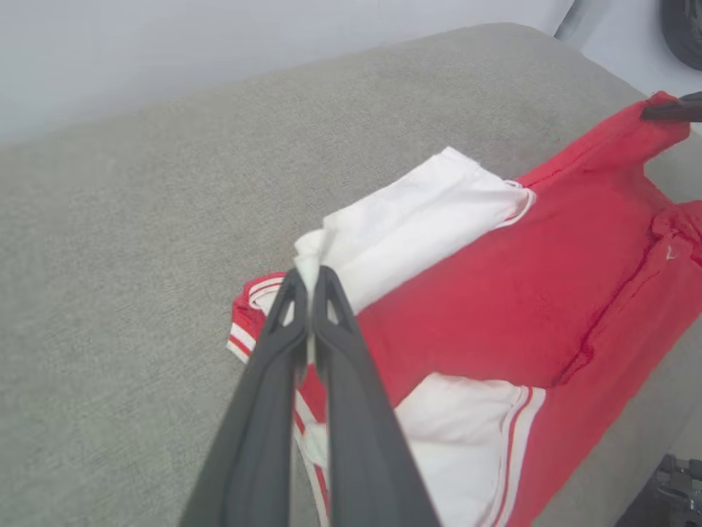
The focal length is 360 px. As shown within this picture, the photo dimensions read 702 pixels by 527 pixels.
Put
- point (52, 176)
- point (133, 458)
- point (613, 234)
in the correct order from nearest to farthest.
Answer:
1. point (133, 458)
2. point (52, 176)
3. point (613, 234)

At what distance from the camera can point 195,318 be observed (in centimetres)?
23.6

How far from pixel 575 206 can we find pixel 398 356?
0.24 meters

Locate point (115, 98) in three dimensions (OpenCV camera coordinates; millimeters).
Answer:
(-341, -240, 485)

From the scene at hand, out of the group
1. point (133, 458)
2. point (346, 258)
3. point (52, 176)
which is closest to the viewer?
point (346, 258)

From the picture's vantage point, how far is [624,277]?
320 mm

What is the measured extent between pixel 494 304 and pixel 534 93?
0.33 m

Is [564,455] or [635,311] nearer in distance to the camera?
[564,455]

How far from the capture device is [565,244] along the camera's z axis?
0.33 meters

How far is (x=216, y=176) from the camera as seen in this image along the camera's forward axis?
30.4 centimetres

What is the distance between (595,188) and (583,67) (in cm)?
28.2

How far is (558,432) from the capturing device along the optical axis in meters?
0.24

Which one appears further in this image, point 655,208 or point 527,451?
point 655,208

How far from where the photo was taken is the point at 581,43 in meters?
1.03

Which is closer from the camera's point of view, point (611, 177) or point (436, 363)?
point (436, 363)

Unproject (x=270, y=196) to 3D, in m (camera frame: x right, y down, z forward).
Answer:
(-0.068, -0.057, 0.300)

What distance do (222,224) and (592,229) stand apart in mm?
329

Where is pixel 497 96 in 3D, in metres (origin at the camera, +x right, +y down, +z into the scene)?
(0.178, -0.203, 0.439)

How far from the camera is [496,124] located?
40.3 centimetres

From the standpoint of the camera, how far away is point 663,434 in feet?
0.89

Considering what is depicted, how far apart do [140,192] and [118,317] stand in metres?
0.11

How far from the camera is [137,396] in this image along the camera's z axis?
207 millimetres

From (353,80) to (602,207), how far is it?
29.7cm
